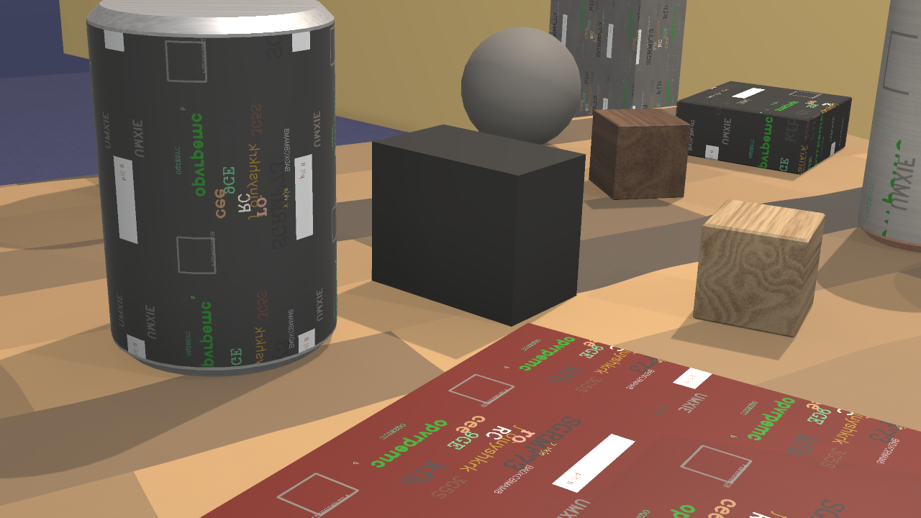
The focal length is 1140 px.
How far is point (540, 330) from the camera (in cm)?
33.3
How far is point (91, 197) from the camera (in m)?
0.530
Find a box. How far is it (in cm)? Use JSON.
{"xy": [765, 126], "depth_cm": 60.7}
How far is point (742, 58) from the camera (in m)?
2.958
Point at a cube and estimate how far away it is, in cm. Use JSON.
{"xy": [758, 267], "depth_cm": 39.3}
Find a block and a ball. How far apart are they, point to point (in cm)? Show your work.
Block: at (639, 153), depth ≈ 54.4 cm
Ball: at (521, 85), depth ≈ 60.2 cm
Difference in the image plane ≈ 6.7 cm
Depth difference = 60.2 - 54.4 = 5.8 cm
Straight-line distance = sqrt(difference in the image plane^2 + depth difference^2) = sqrt(6.7^2 + 5.8^2) = 8.9 cm
